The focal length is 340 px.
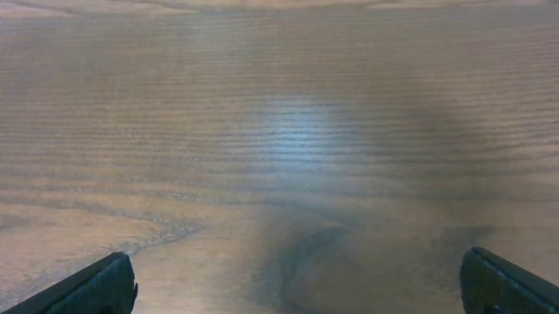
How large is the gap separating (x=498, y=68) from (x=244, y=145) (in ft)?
0.606

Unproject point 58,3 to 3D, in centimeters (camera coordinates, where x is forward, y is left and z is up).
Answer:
(29.4, 19.1, 13.3)

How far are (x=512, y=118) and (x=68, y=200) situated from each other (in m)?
0.281

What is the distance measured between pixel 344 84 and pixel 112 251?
6.92 inches

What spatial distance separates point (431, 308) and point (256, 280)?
88 mm

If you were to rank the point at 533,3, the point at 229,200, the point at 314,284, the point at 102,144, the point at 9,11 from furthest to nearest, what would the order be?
the point at 9,11
the point at 533,3
the point at 102,144
the point at 229,200
the point at 314,284

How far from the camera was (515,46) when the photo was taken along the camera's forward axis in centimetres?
23.8

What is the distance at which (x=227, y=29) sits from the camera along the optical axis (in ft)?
0.868

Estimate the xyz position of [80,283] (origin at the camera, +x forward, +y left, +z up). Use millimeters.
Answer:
(80, 46, -29)

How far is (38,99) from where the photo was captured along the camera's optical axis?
0.799 feet

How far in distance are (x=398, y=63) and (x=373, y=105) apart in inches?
1.67

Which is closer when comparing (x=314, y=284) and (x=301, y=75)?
(x=314, y=284)

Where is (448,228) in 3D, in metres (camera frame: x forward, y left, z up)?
(0.181, -0.092, -0.039)

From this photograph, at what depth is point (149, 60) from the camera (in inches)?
10.02

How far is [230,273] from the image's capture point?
7.01 inches

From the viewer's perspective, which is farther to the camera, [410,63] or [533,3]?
[533,3]

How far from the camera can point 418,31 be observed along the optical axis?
25.1 cm

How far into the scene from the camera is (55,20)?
0.283m

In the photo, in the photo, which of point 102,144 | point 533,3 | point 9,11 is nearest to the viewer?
point 102,144

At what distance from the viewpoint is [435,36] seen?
24.8 cm

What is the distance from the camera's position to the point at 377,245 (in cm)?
17.9

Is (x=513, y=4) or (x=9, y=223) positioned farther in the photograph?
(x=513, y=4)
